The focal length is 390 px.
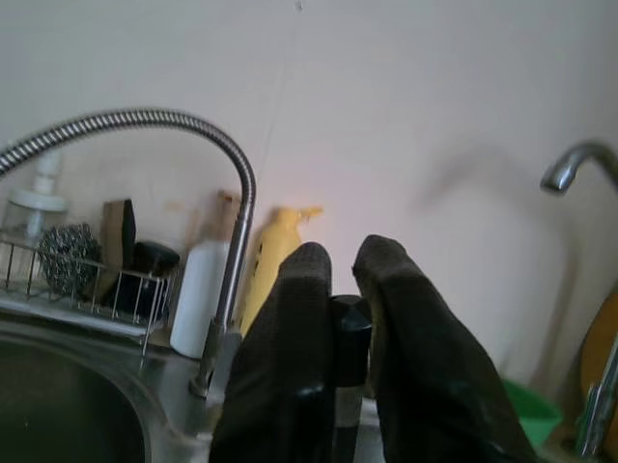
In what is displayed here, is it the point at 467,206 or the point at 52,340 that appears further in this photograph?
the point at 467,206

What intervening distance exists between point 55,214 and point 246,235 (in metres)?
0.239

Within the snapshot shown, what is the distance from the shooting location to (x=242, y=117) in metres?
0.498

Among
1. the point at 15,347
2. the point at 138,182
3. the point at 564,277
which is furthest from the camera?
the point at 564,277

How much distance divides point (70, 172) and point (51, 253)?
4.49 inches

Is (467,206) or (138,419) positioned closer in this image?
(138,419)

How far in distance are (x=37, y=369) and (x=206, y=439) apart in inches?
7.73

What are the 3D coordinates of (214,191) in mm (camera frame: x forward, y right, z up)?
(498, -122, 46)

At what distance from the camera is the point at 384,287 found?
0.074 m

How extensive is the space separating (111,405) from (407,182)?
0.420 metres

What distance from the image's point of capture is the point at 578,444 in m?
0.446

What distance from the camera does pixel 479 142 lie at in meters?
0.532

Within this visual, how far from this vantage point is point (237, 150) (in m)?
0.372

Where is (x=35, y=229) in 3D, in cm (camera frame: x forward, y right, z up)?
(44.3, -31.4, -0.2)

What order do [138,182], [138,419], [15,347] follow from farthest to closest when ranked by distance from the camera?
[138,182], [15,347], [138,419]

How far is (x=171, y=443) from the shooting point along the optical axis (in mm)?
309

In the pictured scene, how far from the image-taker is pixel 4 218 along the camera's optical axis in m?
0.471

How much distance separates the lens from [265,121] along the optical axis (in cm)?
50.0

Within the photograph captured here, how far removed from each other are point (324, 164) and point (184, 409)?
321 millimetres

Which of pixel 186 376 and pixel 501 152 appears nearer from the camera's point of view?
pixel 186 376

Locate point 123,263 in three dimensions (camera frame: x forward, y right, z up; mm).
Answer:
(419, -201, -39)

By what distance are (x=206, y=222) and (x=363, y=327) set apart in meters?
0.450

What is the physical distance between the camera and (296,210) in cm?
50.3
